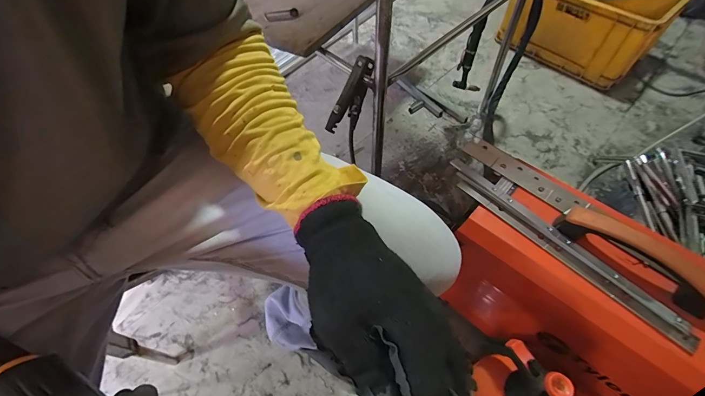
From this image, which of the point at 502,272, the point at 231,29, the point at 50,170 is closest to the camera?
the point at 50,170

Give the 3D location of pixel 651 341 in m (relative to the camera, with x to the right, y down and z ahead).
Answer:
(0.385, 0.185, 0.415)

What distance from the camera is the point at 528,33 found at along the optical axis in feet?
3.481

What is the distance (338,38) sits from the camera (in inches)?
60.33

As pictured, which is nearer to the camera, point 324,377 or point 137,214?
point 137,214

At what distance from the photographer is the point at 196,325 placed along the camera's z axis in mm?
782

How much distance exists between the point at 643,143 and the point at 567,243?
0.963 m

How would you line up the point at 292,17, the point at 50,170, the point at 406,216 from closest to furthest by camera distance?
1. the point at 50,170
2. the point at 406,216
3. the point at 292,17

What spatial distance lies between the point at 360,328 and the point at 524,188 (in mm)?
457

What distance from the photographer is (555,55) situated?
1.324 metres

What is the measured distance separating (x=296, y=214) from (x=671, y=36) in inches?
81.21

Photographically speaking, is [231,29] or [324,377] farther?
[324,377]

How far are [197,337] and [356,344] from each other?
70.7 centimetres

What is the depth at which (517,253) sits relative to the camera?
0.491 m

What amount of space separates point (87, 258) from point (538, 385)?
537 mm

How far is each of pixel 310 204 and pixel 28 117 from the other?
6.74 inches

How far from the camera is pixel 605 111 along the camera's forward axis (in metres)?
1.199

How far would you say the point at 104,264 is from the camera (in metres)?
0.303

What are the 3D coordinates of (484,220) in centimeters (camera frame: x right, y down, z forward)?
(21.0, 3.6, 52.0)

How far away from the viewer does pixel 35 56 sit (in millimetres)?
176

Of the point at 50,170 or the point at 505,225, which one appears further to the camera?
the point at 505,225

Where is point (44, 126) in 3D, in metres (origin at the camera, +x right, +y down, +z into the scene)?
(-0.181, -0.042, 0.197)

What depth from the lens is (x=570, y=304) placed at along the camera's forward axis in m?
0.460
